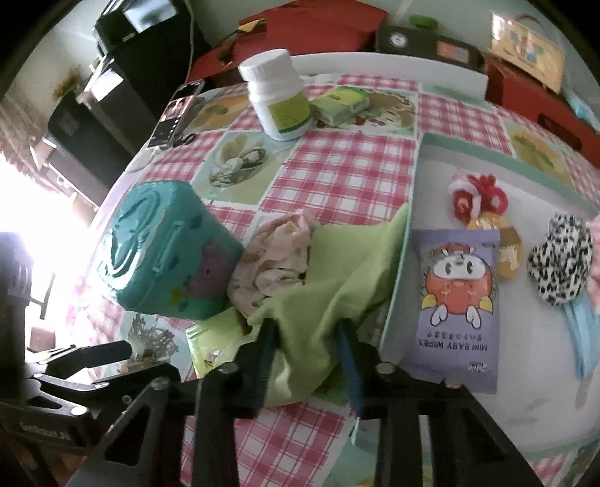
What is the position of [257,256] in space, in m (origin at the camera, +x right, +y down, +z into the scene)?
(-0.032, -0.006, 0.156)

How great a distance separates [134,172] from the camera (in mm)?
309

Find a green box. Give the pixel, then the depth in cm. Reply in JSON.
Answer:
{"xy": [340, 103], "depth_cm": 20.9}

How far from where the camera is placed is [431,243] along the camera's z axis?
0.417 ft

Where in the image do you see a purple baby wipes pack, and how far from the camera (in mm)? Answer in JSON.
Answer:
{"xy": [458, 299], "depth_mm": 103}

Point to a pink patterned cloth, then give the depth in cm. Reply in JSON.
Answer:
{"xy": [273, 257], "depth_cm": 14.4}

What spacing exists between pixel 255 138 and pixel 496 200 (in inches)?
10.33

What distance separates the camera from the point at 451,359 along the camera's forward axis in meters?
0.095

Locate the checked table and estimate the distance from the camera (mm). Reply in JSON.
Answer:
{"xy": [337, 176], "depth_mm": 192}

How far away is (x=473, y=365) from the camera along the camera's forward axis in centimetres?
8.7

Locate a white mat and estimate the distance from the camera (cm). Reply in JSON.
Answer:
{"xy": [468, 168], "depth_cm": 15.7}

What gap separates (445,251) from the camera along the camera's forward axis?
11.9 centimetres

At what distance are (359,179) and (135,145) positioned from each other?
33.57 inches

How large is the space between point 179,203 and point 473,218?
0.182 meters

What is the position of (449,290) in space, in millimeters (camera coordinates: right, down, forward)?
(79, 14, 107)

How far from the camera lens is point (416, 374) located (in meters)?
0.104

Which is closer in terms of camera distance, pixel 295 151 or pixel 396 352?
pixel 396 352

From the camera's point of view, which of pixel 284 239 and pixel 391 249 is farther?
pixel 284 239

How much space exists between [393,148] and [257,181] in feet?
0.452

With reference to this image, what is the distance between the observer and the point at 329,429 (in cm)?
11.7

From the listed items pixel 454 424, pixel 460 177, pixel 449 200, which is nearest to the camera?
pixel 454 424

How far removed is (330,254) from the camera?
152 millimetres

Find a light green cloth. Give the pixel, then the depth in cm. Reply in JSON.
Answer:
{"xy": [337, 270], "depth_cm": 14.5}
